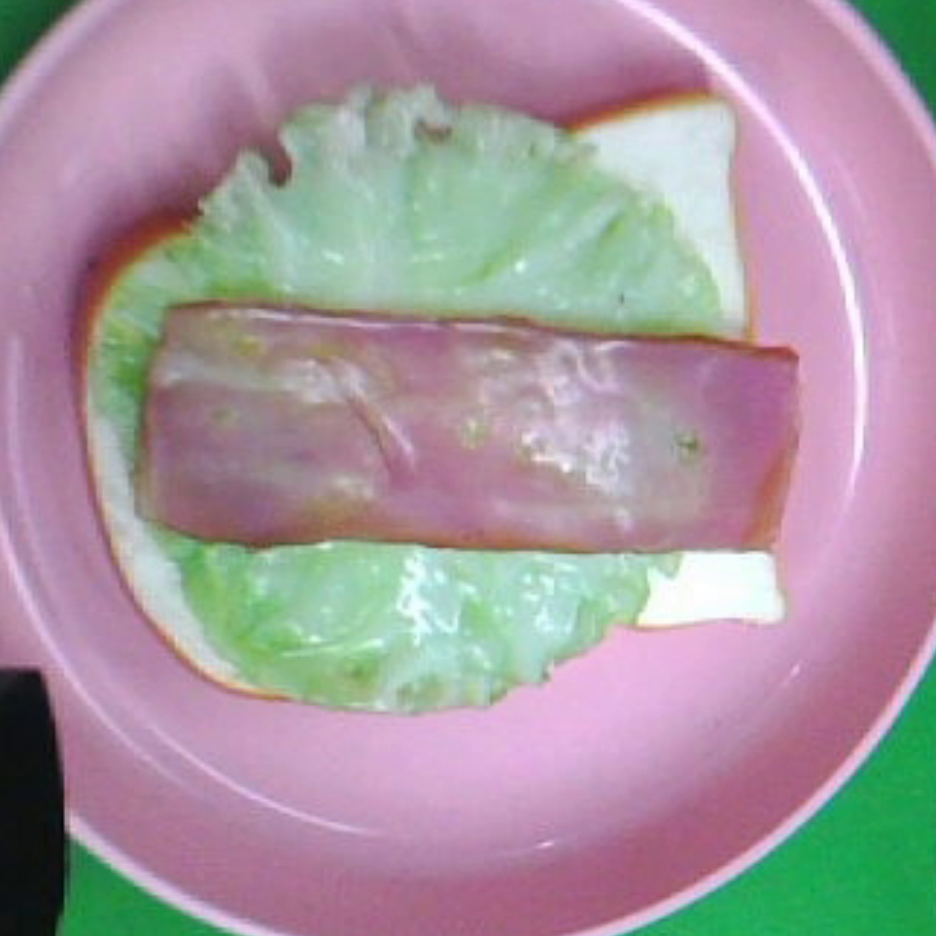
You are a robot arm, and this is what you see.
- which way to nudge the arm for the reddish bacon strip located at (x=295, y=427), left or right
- Left.
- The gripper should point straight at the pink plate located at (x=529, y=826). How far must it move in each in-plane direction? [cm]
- Right by 0.8 centimeters; down by 12.3 centimeters.
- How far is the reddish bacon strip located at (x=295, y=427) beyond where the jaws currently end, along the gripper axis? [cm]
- 13.8 centimeters.
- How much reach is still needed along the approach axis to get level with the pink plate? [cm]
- 15.0 centimeters.
